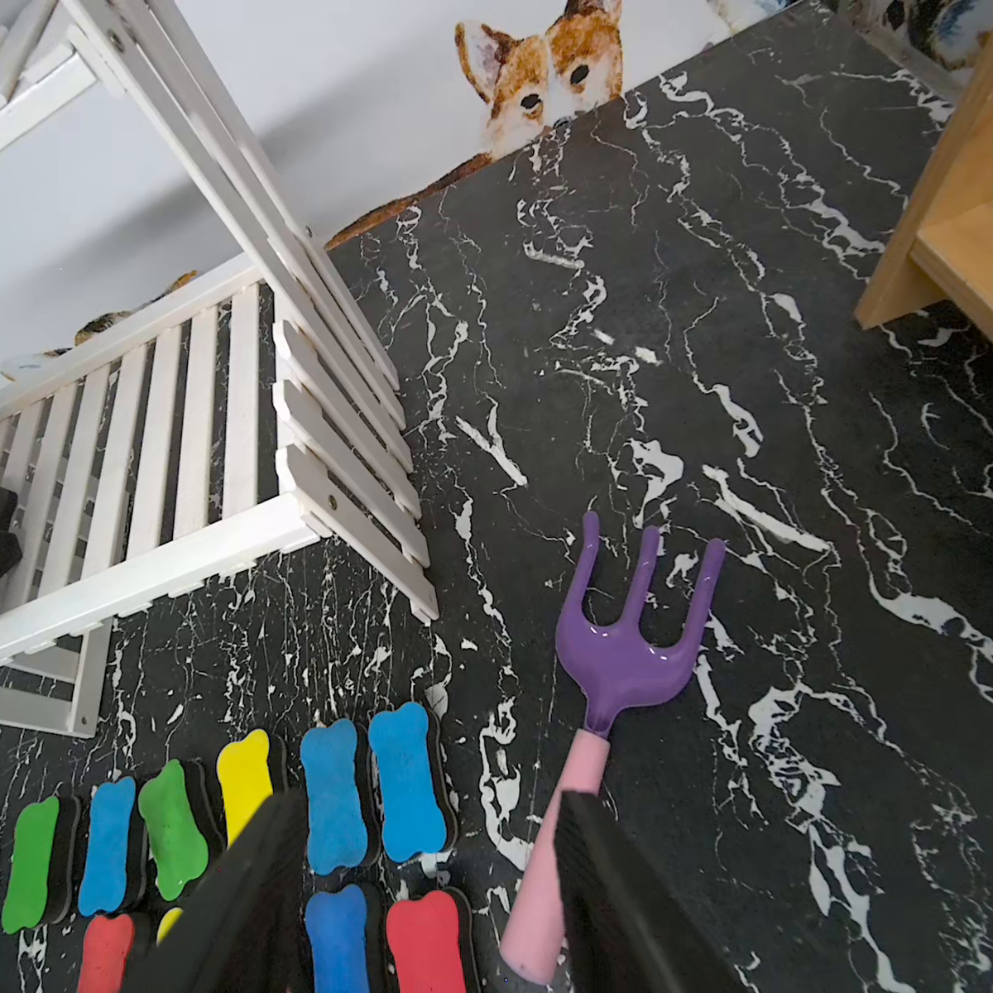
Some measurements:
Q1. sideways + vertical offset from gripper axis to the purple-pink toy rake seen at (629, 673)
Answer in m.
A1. right: 0.101 m; down: 0.115 m

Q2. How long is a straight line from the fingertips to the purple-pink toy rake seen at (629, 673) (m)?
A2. 0.222 m

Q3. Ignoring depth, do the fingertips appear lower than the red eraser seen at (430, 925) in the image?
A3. no

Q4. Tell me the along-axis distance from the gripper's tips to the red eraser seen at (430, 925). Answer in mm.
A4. 92 mm

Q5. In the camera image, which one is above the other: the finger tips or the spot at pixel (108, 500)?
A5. the spot at pixel (108, 500)

